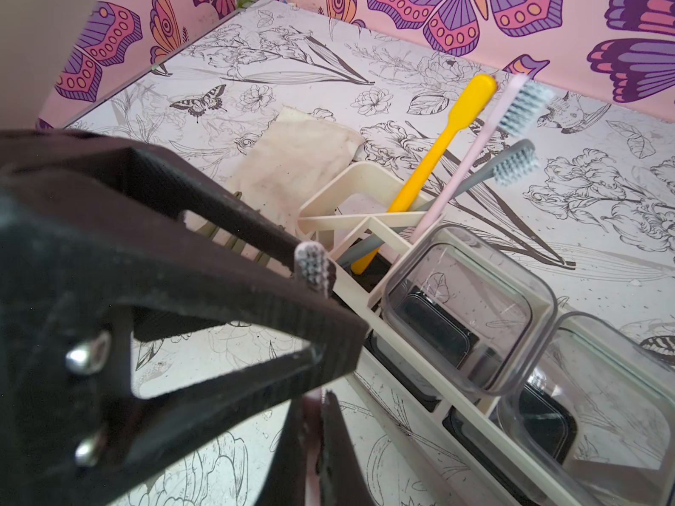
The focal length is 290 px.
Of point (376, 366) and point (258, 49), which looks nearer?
point (376, 366)

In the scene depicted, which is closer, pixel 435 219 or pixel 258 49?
pixel 435 219

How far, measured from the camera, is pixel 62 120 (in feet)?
1.461

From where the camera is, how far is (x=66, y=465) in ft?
0.166

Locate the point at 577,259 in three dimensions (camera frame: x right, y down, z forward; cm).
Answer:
(24.0, 0.6, 31.3)

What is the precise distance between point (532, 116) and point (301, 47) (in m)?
0.480

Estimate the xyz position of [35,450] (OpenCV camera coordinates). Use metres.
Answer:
(-0.053, 0.033, 0.046)

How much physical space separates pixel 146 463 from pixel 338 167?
0.318 m

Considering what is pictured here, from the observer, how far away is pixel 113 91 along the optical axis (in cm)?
48.7

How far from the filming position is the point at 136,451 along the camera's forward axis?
0.193 feet

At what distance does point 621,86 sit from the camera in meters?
0.444

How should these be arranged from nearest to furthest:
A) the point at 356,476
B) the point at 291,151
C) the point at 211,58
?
the point at 356,476, the point at 291,151, the point at 211,58

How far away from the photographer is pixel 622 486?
0.166m

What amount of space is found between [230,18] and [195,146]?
0.341 metres

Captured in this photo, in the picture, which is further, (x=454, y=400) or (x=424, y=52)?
(x=424, y=52)

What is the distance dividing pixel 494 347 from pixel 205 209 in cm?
16.7

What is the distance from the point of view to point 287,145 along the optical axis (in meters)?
0.368

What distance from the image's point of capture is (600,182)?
363 millimetres

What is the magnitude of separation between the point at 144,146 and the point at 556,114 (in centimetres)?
51.1

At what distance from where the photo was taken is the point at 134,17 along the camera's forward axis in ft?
1.544

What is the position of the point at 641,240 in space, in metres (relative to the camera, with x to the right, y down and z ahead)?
(0.312, -0.012, 0.326)

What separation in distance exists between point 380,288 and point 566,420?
18.0 cm

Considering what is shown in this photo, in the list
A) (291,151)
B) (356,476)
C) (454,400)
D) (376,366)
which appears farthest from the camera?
(291,151)
